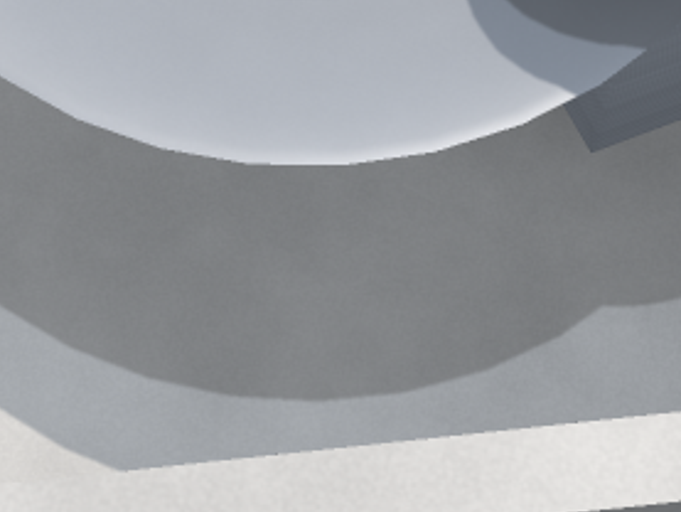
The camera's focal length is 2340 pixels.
Q: What's the spatial distance between point (183,30) and point (207,417) (centimetres)? A rough figure will do.
A: 8 cm
Q: What is the true 3D distance from point (151,65) to point (596,45) (centimetres)? A rough figure will do.
A: 7 cm
Q: Is point (374,232) or is point (596,45) the farther one from the camera?
A: Point (374,232)
Q: Compute the depth of point (151,65) in camera coordinates. (in centimetres) A rough figure will do.
A: 39 cm
Q: Kindly provide the distance between point (374,232) and point (239,429). (in centimetres) A rough figure will do.
A: 5 cm
